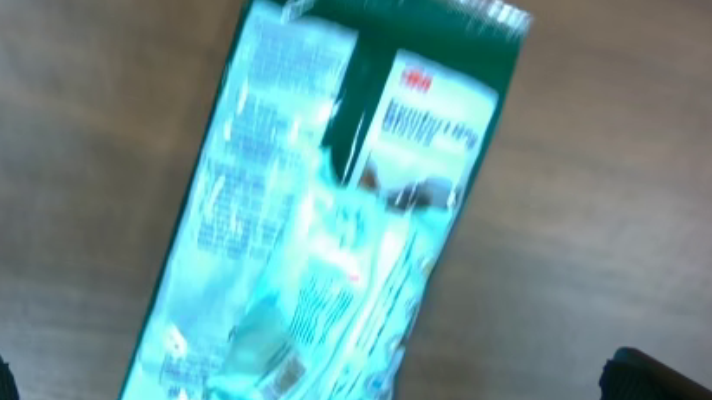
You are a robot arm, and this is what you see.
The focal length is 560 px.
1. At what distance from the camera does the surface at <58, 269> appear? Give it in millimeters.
248 mm
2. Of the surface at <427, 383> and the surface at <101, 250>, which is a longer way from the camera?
the surface at <427, 383>
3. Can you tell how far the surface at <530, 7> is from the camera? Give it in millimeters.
300 mm
